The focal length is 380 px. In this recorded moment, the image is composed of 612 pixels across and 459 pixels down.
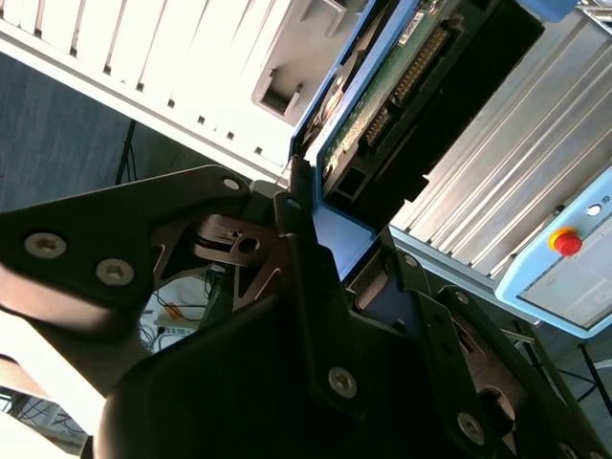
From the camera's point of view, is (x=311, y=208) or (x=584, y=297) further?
(x=584, y=297)

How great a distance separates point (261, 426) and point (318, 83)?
16.56 inches

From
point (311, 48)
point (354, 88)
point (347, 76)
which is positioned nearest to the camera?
point (354, 88)

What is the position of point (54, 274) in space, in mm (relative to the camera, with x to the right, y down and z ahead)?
(-42, 8, 63)

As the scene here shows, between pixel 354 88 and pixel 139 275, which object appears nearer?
pixel 139 275

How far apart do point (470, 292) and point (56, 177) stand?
1.460 meters

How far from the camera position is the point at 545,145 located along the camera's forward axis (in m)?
0.470

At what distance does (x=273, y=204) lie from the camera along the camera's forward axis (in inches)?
4.49

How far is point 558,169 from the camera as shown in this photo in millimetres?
486

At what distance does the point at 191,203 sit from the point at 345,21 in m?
0.376

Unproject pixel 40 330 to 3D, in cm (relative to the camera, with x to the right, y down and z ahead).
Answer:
(-4.5, 1.8, 6.4)

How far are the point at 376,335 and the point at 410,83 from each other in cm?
7.3

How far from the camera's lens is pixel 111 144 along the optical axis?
51.96 inches

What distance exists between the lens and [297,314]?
7.6 centimetres

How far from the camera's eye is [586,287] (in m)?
0.534

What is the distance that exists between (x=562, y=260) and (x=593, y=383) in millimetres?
1729

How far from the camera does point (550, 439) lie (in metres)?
0.081

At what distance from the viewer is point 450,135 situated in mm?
115

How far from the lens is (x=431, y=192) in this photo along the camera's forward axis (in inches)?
19.98

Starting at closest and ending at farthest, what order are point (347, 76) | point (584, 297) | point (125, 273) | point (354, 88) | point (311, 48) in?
point (125, 273)
point (354, 88)
point (347, 76)
point (311, 48)
point (584, 297)

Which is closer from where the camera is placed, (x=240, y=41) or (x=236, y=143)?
(x=240, y=41)

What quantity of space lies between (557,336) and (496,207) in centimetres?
156.6

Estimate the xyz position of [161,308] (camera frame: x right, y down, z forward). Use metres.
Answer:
(-0.592, 0.334, 1.553)
